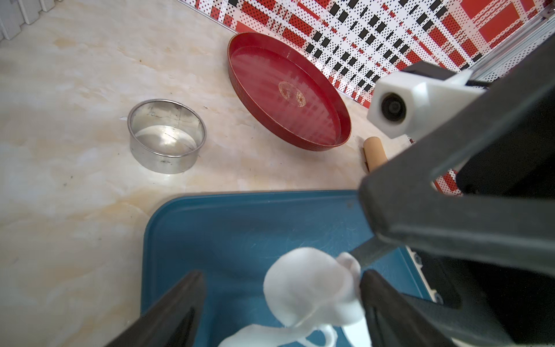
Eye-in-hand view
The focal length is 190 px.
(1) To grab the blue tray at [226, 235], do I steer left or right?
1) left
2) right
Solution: 1
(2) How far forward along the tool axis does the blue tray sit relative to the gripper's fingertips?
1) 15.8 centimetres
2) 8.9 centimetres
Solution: 2
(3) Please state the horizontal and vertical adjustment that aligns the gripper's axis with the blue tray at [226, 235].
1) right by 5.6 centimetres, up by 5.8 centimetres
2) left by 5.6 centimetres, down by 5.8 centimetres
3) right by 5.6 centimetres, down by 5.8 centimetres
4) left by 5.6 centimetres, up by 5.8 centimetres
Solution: 2
